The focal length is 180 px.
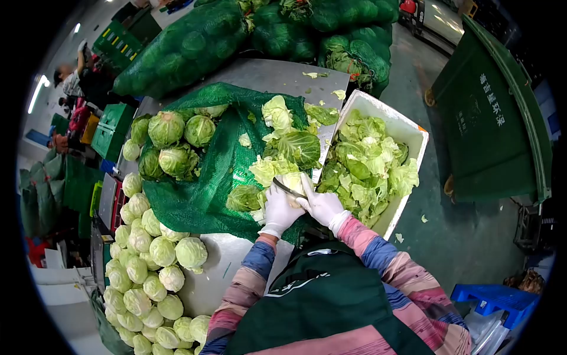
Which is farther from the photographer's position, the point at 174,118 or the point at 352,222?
the point at 174,118

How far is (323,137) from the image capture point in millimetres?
639

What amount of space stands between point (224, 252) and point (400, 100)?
188.3 cm

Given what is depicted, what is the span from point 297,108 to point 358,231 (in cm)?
46.8

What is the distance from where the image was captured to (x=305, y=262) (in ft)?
1.30

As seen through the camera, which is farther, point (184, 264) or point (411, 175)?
point (411, 175)

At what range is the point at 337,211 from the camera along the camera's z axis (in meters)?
0.44

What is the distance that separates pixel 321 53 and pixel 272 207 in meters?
0.82

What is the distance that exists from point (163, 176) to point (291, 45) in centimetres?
91.3

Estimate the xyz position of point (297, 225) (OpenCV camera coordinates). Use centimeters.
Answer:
(2.0, 14.7, 57.7)

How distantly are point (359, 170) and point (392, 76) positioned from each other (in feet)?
5.11

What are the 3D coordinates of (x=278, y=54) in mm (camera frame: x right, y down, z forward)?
(-69, -696, 826)

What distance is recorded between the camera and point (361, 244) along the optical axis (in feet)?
1.23

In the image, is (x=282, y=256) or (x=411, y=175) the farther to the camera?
(x=411, y=175)

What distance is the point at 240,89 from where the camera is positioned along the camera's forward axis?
62.1 cm

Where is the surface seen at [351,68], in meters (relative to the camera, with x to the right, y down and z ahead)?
(0.279, -0.517, 0.690)

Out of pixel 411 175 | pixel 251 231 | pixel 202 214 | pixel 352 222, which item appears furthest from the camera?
pixel 411 175

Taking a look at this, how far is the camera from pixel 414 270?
0.27 metres

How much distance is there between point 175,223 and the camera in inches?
20.06

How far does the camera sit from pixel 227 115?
26.78 inches

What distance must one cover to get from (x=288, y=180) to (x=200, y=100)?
453mm

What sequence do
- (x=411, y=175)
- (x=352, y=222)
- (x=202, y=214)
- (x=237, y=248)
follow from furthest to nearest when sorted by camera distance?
1. (x=411, y=175)
2. (x=237, y=248)
3. (x=202, y=214)
4. (x=352, y=222)

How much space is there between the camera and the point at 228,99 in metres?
0.53
